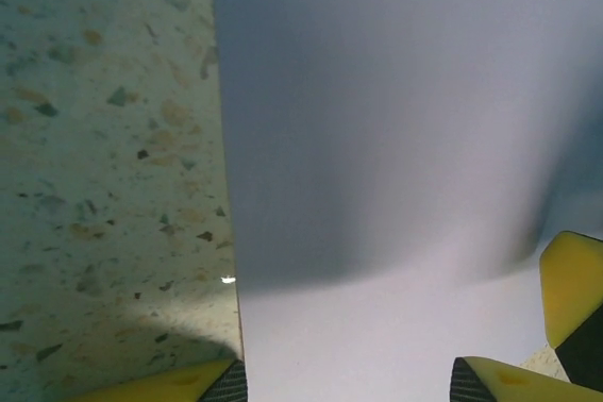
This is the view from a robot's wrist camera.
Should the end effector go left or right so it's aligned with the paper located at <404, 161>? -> right
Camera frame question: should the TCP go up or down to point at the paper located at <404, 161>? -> Up from the camera's view.
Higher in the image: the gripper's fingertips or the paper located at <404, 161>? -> In the image, the paper located at <404, 161> appears higher than the gripper's fingertips.
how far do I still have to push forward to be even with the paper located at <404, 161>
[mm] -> Something like 26 mm.
